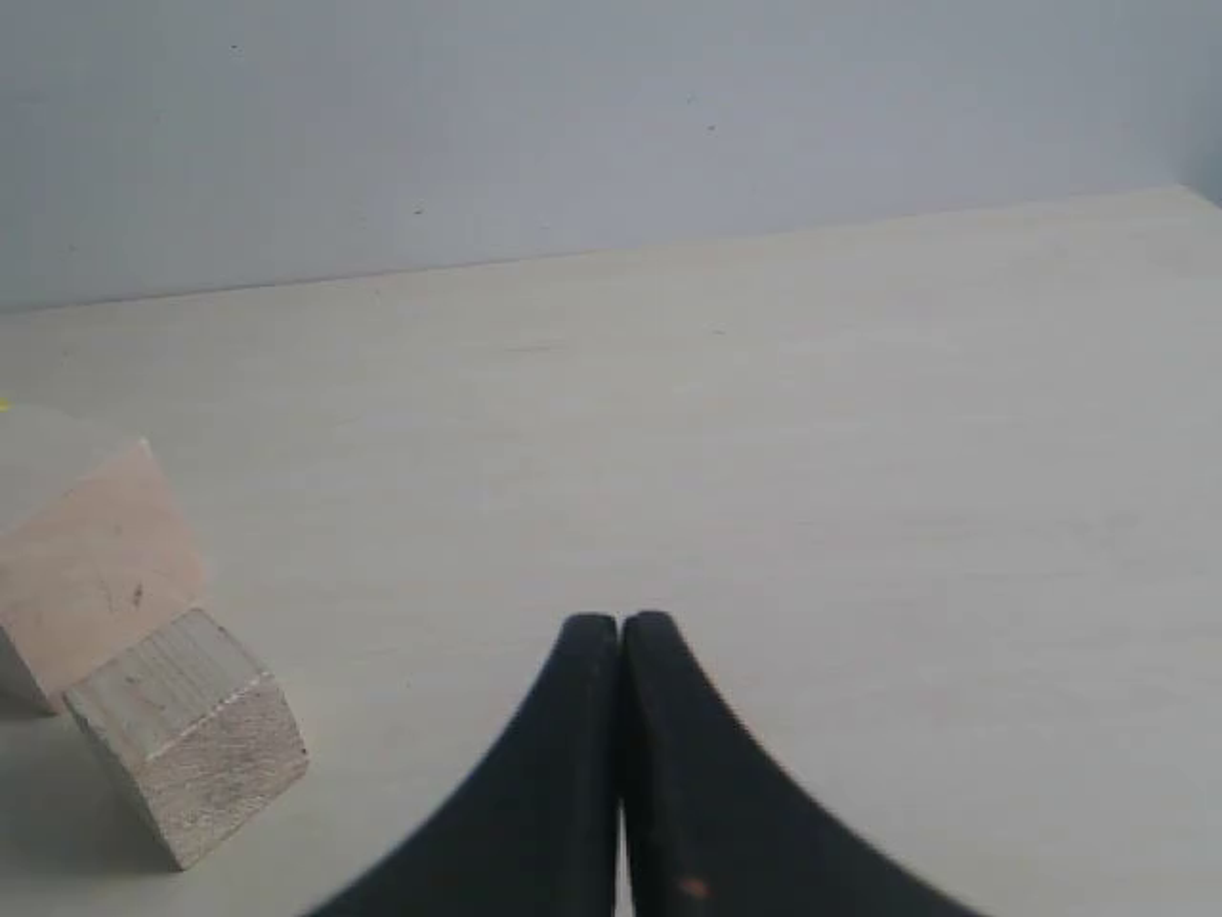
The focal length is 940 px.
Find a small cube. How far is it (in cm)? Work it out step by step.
Location: (188, 725)
Edges: (135, 646), (252, 813)
Size in the image = sqrt((252 - 135)^2 + (813 - 646)^2) = 204 px
True size ≈ 6.9 cm
Distance from the camera = focal length * true size / size in the image = 940 * 6.9 / 204 = 31.8 cm
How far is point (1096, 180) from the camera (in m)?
0.655
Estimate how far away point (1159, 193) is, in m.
0.684
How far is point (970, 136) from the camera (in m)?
0.630
